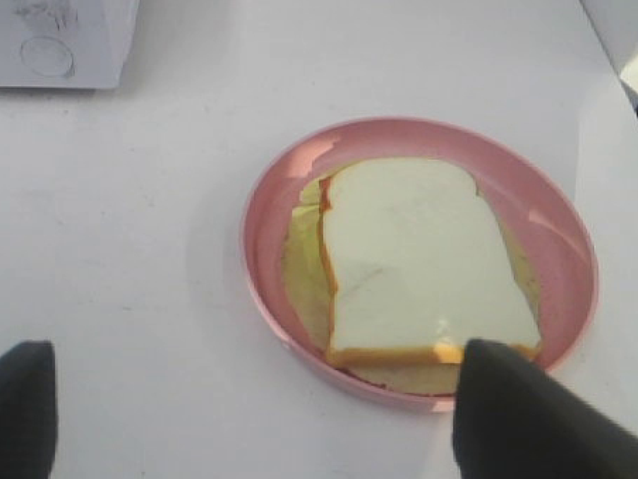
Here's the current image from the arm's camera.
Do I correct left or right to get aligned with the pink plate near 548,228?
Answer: right
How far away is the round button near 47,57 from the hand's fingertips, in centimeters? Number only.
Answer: 42.7
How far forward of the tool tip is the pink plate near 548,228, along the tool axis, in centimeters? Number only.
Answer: 30.9
